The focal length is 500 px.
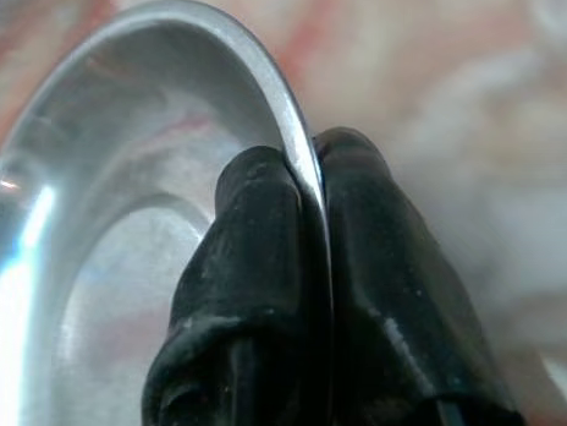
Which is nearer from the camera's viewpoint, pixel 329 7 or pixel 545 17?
pixel 545 17

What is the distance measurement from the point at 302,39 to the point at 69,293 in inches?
5.35

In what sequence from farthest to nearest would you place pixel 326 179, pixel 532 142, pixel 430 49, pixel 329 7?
pixel 329 7 → pixel 430 49 → pixel 532 142 → pixel 326 179

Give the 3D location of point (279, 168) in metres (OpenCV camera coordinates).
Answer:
(-0.001, -0.007, 0.079)

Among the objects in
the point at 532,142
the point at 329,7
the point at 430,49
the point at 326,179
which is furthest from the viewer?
the point at 329,7

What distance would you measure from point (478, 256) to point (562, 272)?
0.018 m

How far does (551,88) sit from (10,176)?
19.5cm

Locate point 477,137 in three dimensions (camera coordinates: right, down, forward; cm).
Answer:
(5.1, -2.0, 12.9)

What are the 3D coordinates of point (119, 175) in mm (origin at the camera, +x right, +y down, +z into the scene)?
(-62, -14, 184)

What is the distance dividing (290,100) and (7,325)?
16.7cm

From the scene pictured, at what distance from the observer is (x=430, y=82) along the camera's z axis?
0.146 m

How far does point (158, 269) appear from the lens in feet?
0.527

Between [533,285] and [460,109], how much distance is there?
54 millimetres

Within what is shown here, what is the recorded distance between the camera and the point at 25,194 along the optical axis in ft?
0.657

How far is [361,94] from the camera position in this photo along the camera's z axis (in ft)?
0.524

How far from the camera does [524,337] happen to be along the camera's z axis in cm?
10.1

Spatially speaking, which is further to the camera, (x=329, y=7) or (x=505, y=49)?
(x=329, y=7)

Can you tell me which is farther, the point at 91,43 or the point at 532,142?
the point at 91,43

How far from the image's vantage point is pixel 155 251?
6.44 inches

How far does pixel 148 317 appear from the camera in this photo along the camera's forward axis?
0.523 ft

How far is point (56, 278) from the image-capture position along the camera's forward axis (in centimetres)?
19.7

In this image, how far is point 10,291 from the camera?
0.651 feet

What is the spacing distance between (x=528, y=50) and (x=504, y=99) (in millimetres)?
16
